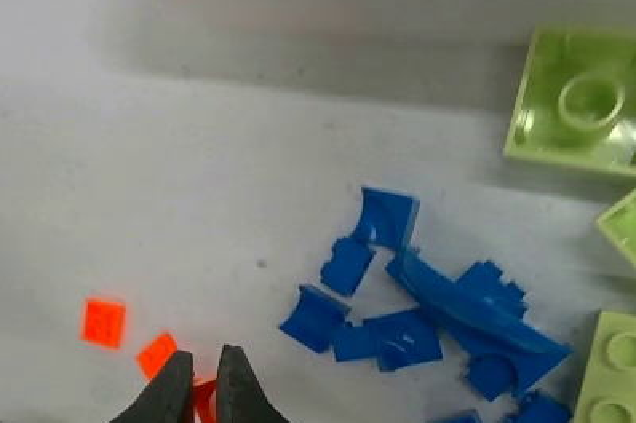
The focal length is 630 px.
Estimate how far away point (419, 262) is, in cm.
15.1
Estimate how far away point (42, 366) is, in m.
0.253
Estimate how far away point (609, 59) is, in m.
0.143
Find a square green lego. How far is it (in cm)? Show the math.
Location: (596, 88)
Edges: (583, 168), (606, 33)
Span in the image = sqrt((606 - 583)**2 + (168 - 33)**2) = 137 px
True span ~ 3.1 cm
Depth = focal length * true span / span in the image = 630 * 3.1 / 137 = 14.3 cm
